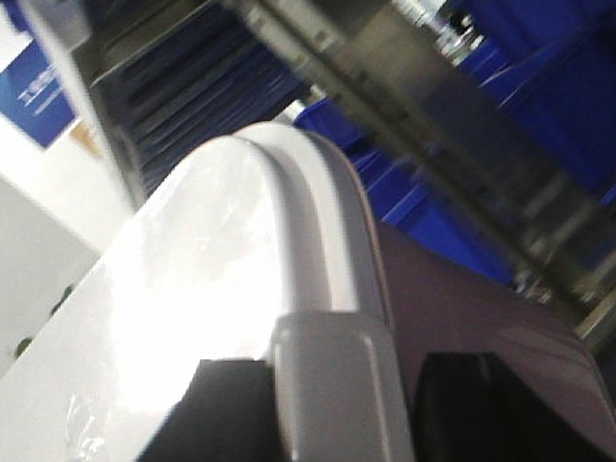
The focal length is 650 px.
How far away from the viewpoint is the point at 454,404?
9.1 cm

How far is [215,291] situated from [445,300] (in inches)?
2.07

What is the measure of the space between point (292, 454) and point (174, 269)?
0.096 meters

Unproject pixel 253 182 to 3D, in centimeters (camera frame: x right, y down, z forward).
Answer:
(-1.2, -1.1, 14.6)

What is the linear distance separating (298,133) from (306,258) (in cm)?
4.0

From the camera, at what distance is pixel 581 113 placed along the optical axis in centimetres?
85.2

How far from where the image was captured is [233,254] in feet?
0.483

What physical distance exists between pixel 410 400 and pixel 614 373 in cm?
48.7

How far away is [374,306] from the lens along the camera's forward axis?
0.110 meters

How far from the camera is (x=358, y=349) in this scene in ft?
0.322

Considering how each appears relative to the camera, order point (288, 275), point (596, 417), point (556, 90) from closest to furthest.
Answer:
point (288, 275) < point (596, 417) < point (556, 90)

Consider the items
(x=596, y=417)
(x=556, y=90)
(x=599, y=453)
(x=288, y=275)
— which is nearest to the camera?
(x=599, y=453)

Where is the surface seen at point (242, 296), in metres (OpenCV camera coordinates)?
(-0.014, 0.014, 0.139)

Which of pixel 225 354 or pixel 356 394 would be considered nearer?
pixel 356 394

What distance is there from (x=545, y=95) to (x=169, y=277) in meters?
0.770

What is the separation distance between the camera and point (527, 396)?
0.300ft

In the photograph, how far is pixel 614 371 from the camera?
52.2 centimetres

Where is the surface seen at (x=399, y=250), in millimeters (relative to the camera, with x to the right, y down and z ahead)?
(21, 5, 148)

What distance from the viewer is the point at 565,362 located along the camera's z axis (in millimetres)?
169

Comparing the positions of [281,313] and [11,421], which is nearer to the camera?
[281,313]

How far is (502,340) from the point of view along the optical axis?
151 millimetres

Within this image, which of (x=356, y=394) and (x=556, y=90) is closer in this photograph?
(x=356, y=394)
